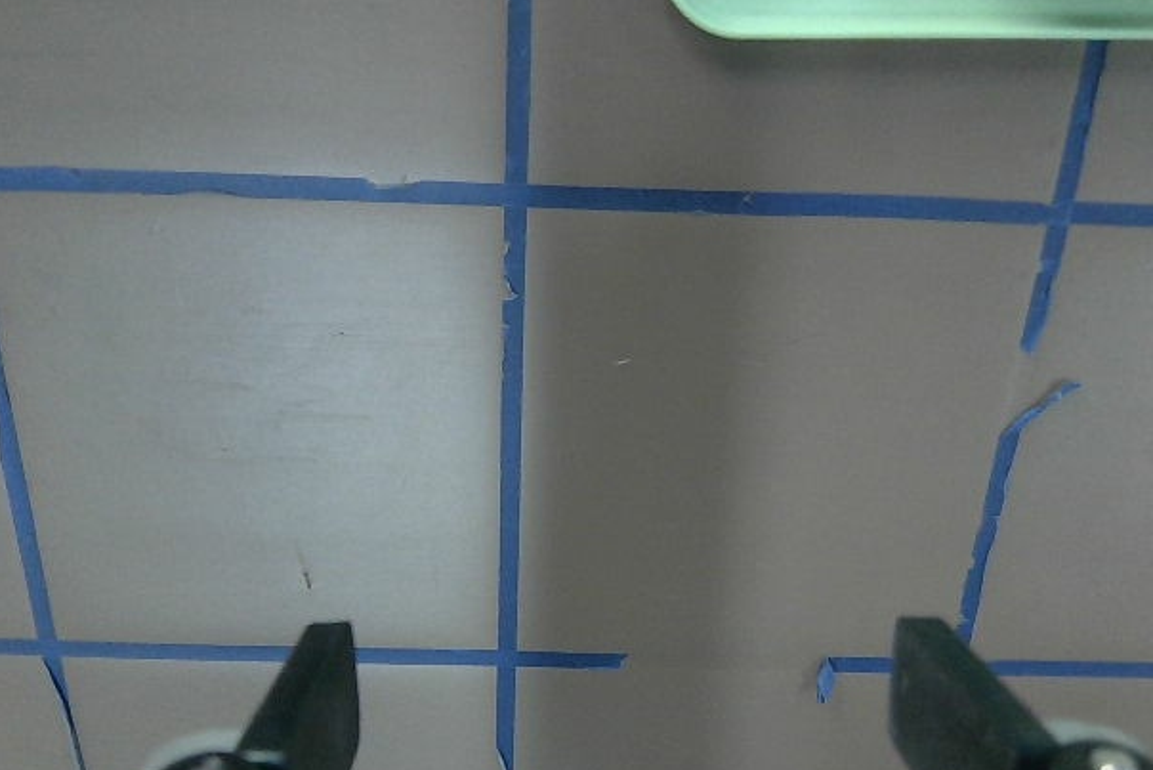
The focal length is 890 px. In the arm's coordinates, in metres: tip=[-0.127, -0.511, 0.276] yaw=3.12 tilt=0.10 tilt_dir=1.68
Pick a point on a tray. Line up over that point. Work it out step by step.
Tray: at (886, 2)
Going straight down, the gripper lands at: (587, 335)
Error right in the picture ≈ 0.124 m
Error up in the picture ≈ 0.138 m
Picture right, in the arm's axes = (cos(yaw), sin(yaw)) = (cos(3.12), sin(3.12)) = (-1.000, 0.022)
Picture up, in the arm's axes = (-sin(yaw), cos(yaw)) = (-0.022, -1.000)
Move = error right × picture right + error up × picture up = 0.124 × (-1.000, 0.022) + 0.138 × (-0.022, -1.000) = (-0.127, -0.135) m
Target = tip + move = (-0.127, -0.511) + (-0.127, -0.135) = (-0.254, -0.646) m
Distance to move = √((-0.127)² + (-0.135)²) = 0.185 m
Lined up already (within 0.02 m)? 0.185 ≥ 0.02, so no
